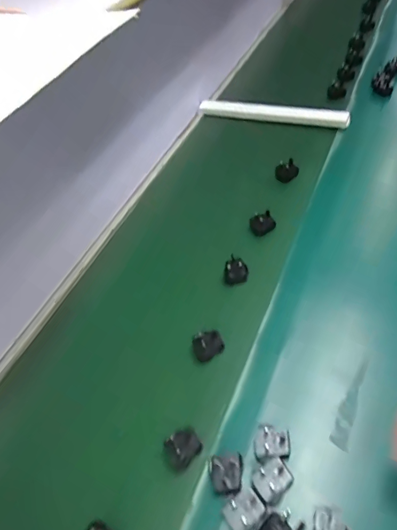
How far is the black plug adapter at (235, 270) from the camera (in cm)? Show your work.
Edges: (231, 254), (231, 286)
True span ≈ 6.3 cm
Span in pixels = 286 − 254 = 32 px
Focal length ≈ 400 px
Distance from the camera = focal length × true span ÷ span in pixels = 400 × 6.3 ÷ 32 = 78.8 cm
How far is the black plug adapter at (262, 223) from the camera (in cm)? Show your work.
Edges: (250, 231), (273, 217)
True span ≈ 5.7 cm
Span in pixels = √((273 − 250)² + (231 − 217)²) = 27 px
Distance from the camera = focal length × true span ÷ span in pixels = 400 × 5.7 ÷ 27 = 84.4 cm
